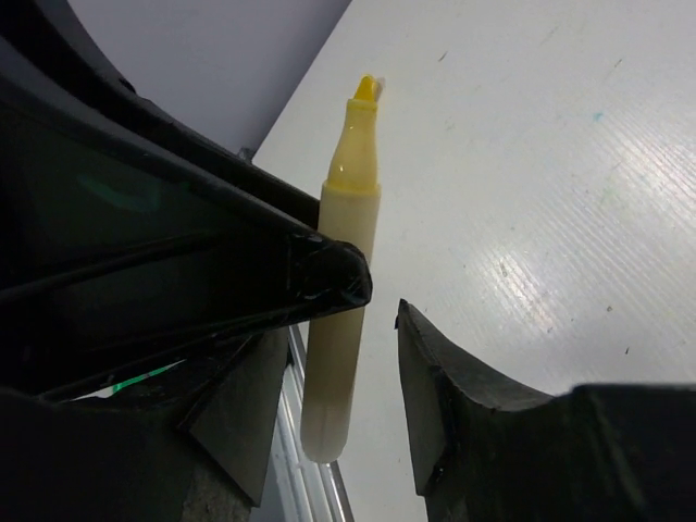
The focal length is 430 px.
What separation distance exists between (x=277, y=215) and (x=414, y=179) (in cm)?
32.7

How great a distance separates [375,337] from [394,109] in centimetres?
23.5

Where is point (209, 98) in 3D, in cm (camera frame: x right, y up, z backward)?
(-22.1, 24.1, -63.8)

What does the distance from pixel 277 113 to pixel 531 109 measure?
1.527 feet

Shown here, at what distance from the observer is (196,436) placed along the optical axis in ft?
0.21

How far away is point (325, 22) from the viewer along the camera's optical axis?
606 millimetres

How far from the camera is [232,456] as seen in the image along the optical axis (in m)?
0.08

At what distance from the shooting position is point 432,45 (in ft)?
1.38

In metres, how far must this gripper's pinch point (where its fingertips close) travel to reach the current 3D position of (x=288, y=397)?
0.37

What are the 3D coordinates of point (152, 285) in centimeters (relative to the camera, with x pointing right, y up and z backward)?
(-4.3, -0.6, -9.0)

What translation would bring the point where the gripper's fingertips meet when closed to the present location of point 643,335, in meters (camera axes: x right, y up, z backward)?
(0.169, -0.025, -0.092)

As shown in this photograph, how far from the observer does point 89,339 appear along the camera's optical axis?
9.3cm

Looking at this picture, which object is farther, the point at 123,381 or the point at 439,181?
the point at 439,181

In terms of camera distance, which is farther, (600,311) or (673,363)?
(600,311)

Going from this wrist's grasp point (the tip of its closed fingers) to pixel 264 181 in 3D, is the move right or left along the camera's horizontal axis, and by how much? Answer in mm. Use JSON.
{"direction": "left", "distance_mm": 19}

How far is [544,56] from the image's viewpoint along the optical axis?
1.065 feet

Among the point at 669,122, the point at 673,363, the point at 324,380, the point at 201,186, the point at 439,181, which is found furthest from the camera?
the point at 439,181

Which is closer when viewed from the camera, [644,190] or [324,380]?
[324,380]

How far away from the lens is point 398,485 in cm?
34.9

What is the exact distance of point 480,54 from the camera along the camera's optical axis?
373 millimetres

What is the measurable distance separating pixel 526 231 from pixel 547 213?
0.02 meters

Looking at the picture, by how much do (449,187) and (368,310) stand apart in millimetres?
140

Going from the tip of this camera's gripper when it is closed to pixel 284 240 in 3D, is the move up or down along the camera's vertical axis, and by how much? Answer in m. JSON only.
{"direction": "up", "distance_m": 0.022}

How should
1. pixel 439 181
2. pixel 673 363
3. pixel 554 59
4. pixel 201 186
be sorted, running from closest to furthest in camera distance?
1. pixel 201 186
2. pixel 673 363
3. pixel 554 59
4. pixel 439 181

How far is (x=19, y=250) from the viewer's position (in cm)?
8.6

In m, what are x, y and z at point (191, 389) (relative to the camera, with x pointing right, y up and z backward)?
(-0.029, -0.023, -0.075)

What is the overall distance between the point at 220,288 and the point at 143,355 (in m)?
0.02
